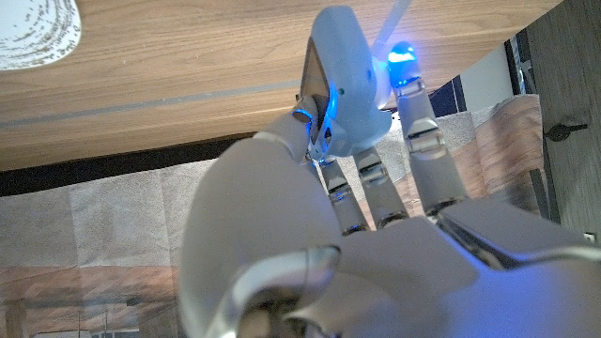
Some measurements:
The actual distance between pixel (62, 214) and pixel (271, 87) is close to six hundred twenty-eight millimetres.
In this image, the depth of pixel (75, 194) is roughly five hundred thirty-two millimetres.
Measured from the camera, pixel (175, 267) is five hundred thirty-six millimetres away.
